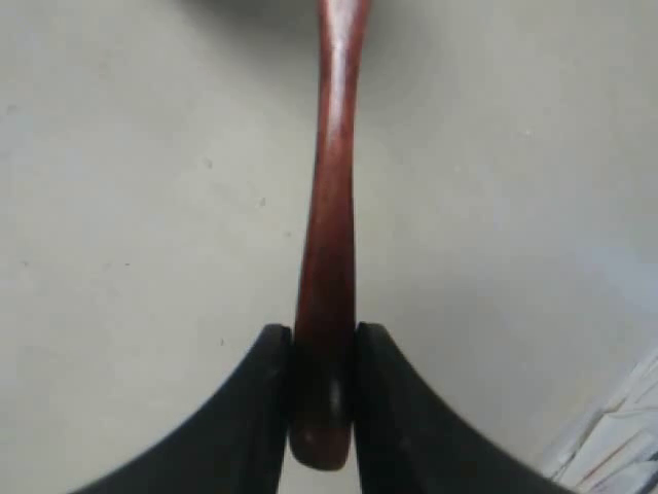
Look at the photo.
Operator: Find the depth of the spoon located at 331,206. Give it in cm.
Robot: approximately 10.7 cm
Operator: Which of the spot at pixel 126,473 and the spot at pixel 513,121 is the camera farther from?
Robot: the spot at pixel 513,121
Operator: Which one's nearer, the spot at pixel 401,172 or the spot at pixel 342,473?
Robot: the spot at pixel 401,172
Operator: Q: distance between the spot at pixel 626,77 and the spoon located at 331,206? Give it in cm.
Robot: approximately 28.1 cm
